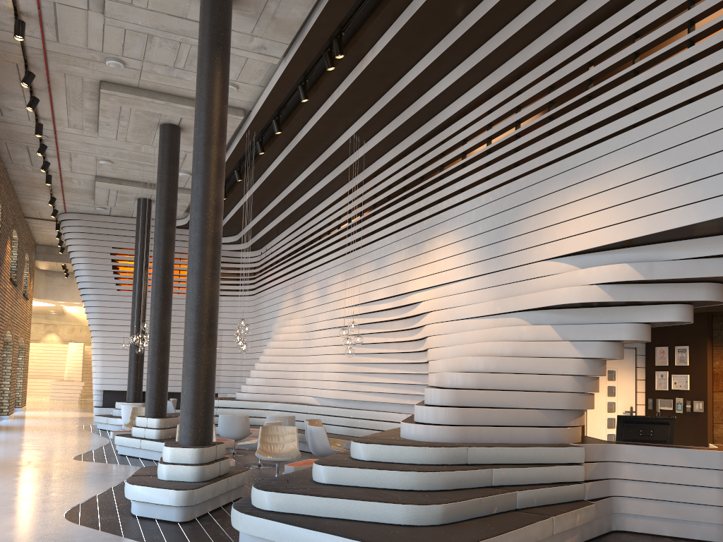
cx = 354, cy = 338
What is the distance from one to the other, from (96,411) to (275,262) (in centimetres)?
721

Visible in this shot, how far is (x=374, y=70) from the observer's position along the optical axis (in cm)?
862

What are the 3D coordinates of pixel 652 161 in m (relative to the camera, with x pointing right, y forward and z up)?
(2.67, 5.57, 1.59)

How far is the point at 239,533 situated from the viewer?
216 inches

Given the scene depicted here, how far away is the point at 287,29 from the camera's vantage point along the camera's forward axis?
8090 mm

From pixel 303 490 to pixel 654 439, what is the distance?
4074 mm

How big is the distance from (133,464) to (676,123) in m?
8.86

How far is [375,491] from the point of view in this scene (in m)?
5.35

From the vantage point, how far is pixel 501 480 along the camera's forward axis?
227 inches

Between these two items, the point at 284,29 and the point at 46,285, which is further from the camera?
the point at 46,285

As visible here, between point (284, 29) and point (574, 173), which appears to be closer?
point (574, 173)

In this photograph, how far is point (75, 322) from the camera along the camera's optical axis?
123 feet

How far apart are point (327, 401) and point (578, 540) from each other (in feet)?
24.9

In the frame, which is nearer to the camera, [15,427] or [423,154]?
[423,154]

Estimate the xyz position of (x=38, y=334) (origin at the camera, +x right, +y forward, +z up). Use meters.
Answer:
(-18.55, 36.56, 0.20)

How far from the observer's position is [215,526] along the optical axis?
20.4ft

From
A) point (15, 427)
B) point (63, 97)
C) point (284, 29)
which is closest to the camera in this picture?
point (284, 29)

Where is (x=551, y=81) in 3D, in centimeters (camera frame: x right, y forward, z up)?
(220, 696, 287)

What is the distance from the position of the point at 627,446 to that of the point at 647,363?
297 cm

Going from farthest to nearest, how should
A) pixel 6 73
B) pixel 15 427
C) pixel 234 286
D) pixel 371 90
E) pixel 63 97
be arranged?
pixel 234 286 → pixel 15 427 → pixel 63 97 → pixel 6 73 → pixel 371 90

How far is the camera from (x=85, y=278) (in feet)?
61.4

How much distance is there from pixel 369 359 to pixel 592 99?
636cm

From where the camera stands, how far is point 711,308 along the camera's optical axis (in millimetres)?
7766
